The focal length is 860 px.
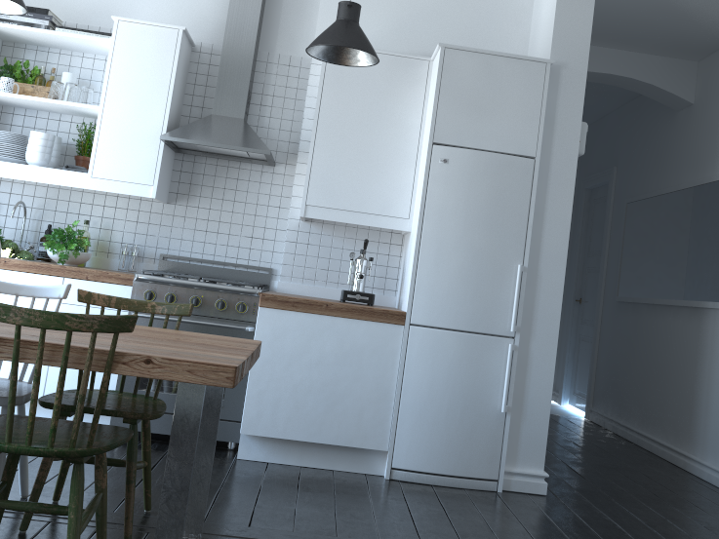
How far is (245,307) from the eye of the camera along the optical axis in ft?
15.6

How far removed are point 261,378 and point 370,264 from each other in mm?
947

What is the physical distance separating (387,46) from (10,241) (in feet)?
8.34

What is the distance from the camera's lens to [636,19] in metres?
5.89

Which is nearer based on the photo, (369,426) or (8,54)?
(369,426)

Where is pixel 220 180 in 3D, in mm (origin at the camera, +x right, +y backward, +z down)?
(-875, -5444, -564)

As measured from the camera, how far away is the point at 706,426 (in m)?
5.88

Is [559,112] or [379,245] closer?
[559,112]

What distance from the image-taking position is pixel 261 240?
5450 mm

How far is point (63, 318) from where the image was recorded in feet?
7.78

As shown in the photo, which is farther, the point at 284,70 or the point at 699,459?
the point at 699,459

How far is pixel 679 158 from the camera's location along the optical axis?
6.82 metres

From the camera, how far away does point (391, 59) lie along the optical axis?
4.97m

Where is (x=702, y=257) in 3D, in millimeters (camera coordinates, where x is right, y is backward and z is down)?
(2491, -6155, -84)

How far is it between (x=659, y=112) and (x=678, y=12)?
6.06ft

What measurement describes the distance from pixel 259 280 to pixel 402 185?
113 centimetres

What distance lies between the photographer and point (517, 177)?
466cm

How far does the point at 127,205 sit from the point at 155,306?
2.03m

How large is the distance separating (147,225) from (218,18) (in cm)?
140

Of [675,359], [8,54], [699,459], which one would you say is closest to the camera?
[8,54]

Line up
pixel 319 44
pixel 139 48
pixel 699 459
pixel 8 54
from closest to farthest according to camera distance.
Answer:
1. pixel 319 44
2. pixel 139 48
3. pixel 8 54
4. pixel 699 459

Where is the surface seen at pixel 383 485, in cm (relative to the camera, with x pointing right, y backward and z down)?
(13, -447, 109)

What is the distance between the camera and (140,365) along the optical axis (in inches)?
96.9
